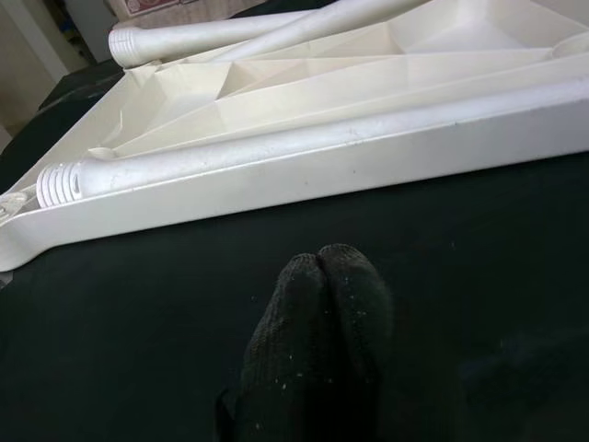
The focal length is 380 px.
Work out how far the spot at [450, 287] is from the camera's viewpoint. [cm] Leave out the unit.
13.5
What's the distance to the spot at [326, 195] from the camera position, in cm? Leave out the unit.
18.6
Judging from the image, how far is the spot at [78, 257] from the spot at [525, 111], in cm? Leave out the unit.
25.5
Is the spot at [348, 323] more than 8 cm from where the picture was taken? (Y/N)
N
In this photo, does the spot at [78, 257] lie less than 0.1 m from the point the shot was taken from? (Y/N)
N
